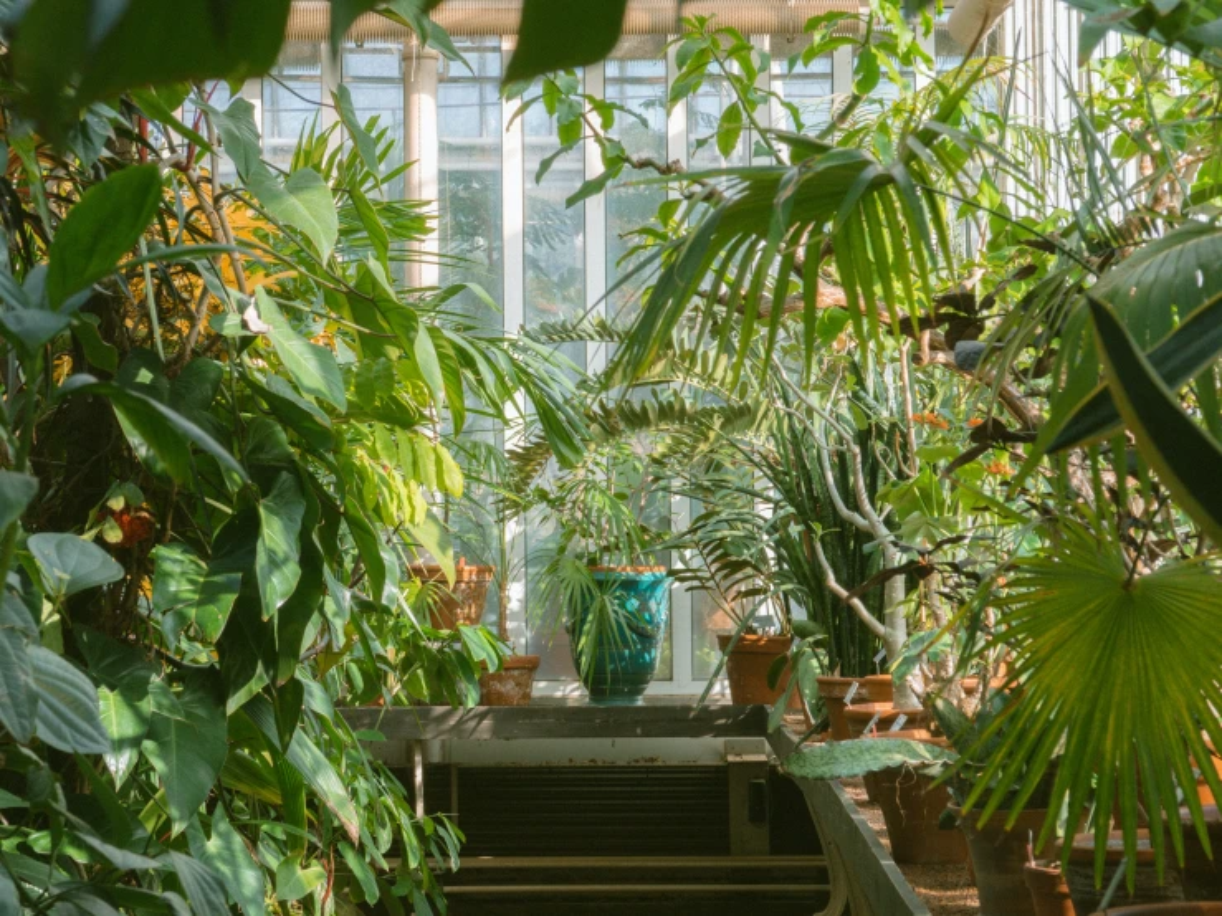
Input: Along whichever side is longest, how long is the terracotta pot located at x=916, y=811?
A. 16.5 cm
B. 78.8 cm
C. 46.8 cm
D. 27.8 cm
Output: D
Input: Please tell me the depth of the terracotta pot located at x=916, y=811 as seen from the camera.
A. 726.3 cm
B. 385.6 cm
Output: B
